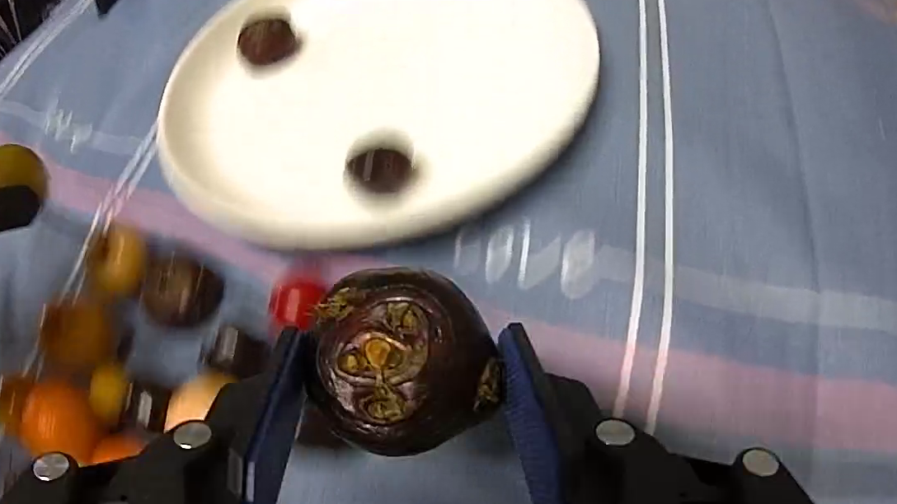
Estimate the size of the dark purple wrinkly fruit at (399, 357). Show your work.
Actual size ≈ 4.2 cm
Endpoints: (315, 405), (477, 313)
Size in the image = √((477 − 315)² + (405 − 313)²) = 186 px
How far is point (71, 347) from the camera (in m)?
0.196
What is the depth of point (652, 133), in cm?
23.0
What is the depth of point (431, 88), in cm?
28.3
